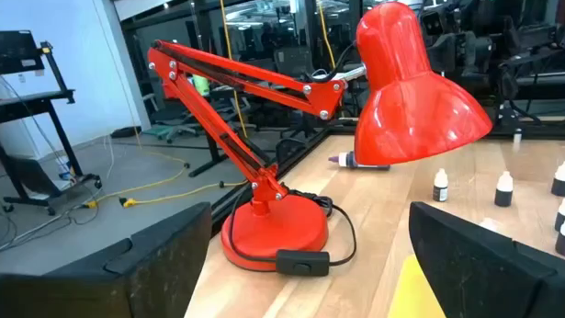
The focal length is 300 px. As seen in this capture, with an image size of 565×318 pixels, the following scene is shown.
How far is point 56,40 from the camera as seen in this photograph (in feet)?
11.031

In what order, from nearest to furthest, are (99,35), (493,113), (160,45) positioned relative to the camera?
(160,45)
(493,113)
(99,35)

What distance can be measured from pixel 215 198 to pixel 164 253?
7.613 feet

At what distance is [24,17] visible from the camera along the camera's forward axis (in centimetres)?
312.6

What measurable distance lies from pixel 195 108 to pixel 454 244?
1.213ft

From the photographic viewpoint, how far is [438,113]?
23.7 centimetres

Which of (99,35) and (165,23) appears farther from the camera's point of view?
(99,35)

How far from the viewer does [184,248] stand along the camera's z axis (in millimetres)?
82

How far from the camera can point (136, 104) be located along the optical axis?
391.3cm

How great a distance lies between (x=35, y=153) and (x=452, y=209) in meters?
3.107

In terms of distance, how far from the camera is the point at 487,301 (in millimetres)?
69

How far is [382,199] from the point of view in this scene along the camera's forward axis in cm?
46.7

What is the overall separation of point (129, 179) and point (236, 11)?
202.2 cm

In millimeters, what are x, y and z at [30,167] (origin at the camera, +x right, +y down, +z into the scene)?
(-1945, 68, 2294)

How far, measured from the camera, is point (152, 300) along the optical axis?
0.068m

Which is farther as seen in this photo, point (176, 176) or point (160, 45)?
point (176, 176)

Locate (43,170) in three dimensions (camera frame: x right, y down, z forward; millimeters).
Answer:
(-1851, 89, 2299)

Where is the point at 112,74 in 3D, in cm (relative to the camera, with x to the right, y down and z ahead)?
(-218.2, -107.9, 383.2)

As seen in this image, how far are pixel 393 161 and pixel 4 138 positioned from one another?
324.0 centimetres

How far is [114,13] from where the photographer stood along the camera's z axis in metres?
3.565

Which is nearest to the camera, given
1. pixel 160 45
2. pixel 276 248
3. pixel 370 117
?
pixel 370 117

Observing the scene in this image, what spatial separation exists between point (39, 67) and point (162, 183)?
1252 millimetres

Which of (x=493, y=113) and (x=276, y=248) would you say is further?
(x=493, y=113)
